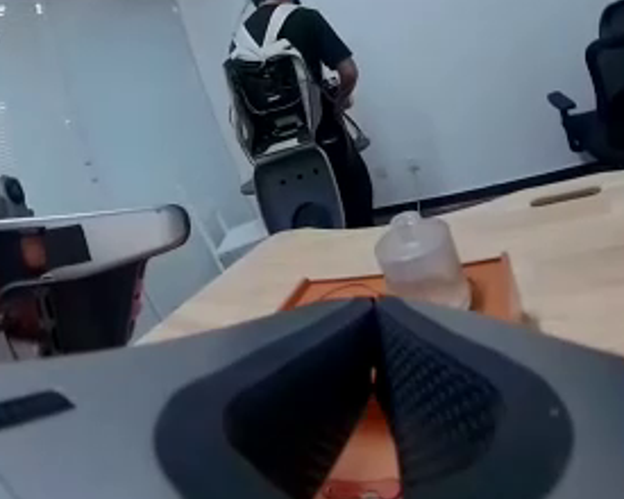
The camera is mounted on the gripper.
Q: Find the distance between the surface at (400, 239) and the surface at (94, 78). No need to be exact.
A: 2.4 m.
Q: distance from camera to the surface at (477, 100)? No need to be exact.
A: 1.8 m.
Q: Locate the person and estimate the distance from the camera (m).
A: (316, 41), 1.1 m
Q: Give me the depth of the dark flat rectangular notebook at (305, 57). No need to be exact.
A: I can't spot any dark flat rectangular notebook.
